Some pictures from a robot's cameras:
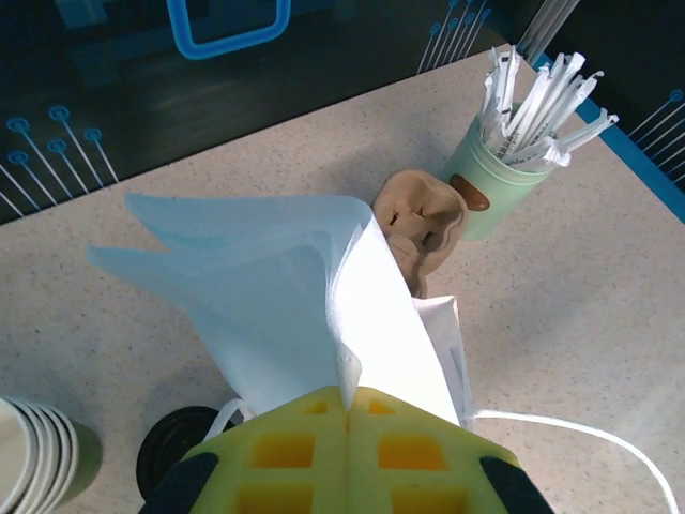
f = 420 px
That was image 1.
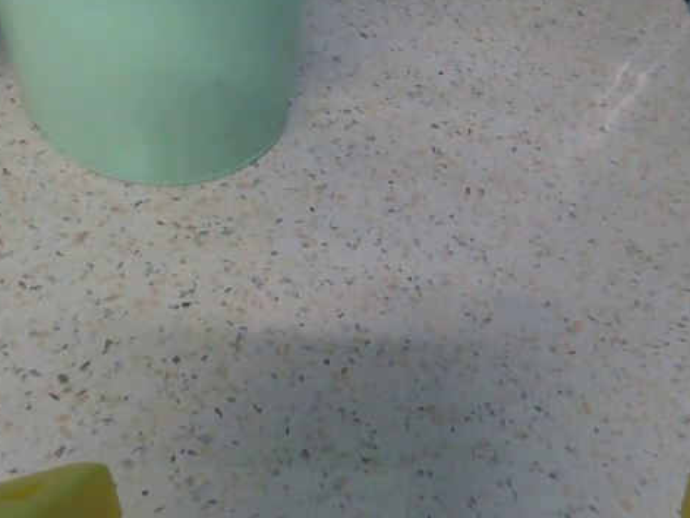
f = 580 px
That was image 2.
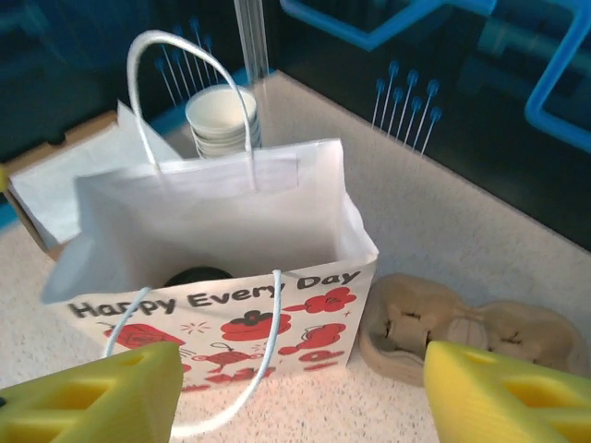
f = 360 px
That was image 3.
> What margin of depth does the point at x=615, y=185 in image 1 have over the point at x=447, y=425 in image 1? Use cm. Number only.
60.4
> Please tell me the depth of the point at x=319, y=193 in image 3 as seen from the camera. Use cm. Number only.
33.8
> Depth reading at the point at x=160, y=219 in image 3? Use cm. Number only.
33.1
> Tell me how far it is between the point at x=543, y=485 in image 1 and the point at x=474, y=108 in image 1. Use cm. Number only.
55.5
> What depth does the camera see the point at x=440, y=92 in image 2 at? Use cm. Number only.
28.7
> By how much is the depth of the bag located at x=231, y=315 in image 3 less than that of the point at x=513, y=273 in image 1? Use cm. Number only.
31.4
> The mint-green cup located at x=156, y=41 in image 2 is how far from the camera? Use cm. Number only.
17.2
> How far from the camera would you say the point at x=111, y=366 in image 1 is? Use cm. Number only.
43.5
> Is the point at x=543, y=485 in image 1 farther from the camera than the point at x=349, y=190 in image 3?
no
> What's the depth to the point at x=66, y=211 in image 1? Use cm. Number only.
49.8
